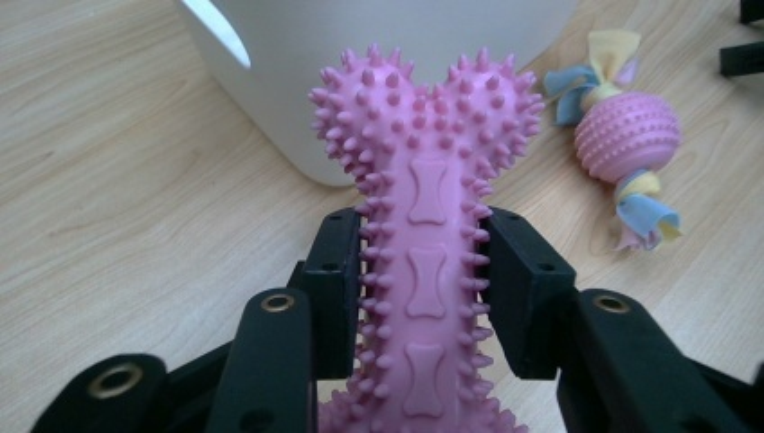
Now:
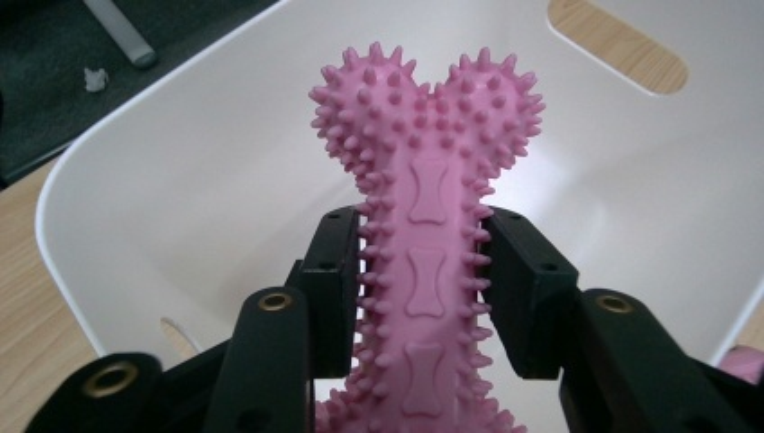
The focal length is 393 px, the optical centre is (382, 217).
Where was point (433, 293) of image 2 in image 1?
moved
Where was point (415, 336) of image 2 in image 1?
moved
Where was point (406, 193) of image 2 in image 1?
moved
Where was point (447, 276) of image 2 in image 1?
moved
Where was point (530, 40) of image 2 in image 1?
out of view
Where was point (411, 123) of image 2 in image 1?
moved
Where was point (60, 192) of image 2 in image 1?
out of view
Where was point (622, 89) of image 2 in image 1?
out of view
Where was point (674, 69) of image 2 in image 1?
out of view
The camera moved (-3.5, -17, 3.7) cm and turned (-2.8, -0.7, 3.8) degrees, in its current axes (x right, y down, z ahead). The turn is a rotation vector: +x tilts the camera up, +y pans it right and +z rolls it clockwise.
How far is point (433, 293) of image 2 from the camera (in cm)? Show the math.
Match in image 1: it moved, so can't triangulate
Estimated depth ≈ 7.4 cm
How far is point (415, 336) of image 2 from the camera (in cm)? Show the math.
Match in image 1: it moved, so can't triangulate
Estimated depth ≈ 7.2 cm
